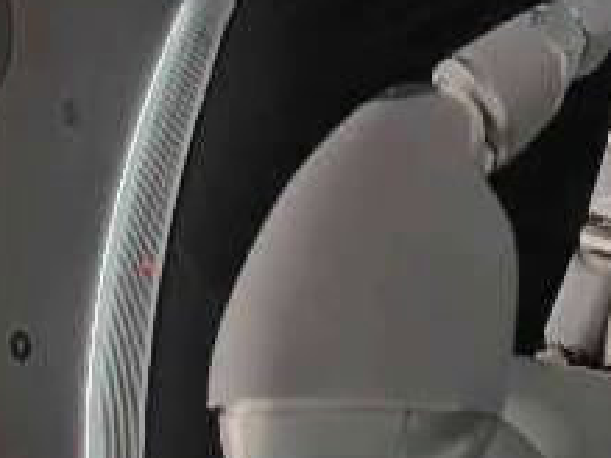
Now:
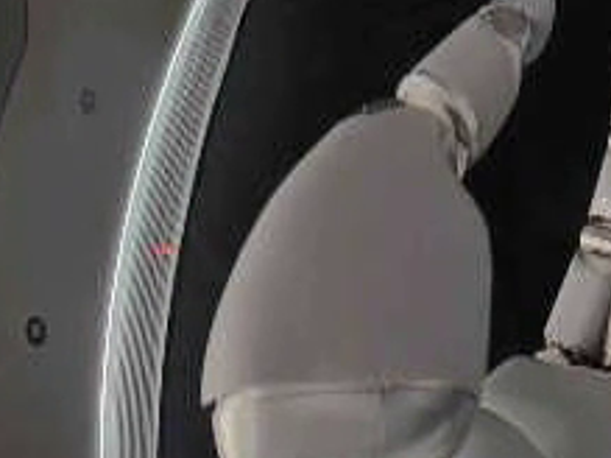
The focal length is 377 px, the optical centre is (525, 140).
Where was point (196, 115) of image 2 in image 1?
[179, 128]
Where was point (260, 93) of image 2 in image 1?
[243, 105]
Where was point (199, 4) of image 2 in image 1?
[182, 15]
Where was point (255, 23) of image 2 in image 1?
[237, 35]
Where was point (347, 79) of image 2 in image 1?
[328, 87]
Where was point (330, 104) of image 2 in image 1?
[311, 113]
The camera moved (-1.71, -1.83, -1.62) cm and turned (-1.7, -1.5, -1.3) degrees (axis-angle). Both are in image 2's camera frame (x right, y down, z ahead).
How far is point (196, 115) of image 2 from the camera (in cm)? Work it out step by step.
Same point in image 1: (179, 128)
Lens distortion: too large to triangulate
Estimated depth ~ 115.3 cm
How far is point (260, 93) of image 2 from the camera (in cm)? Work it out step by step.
Same point in image 1: (243, 105)
Lens distortion: too large to triangulate
Estimated depth ~ 108.7 cm
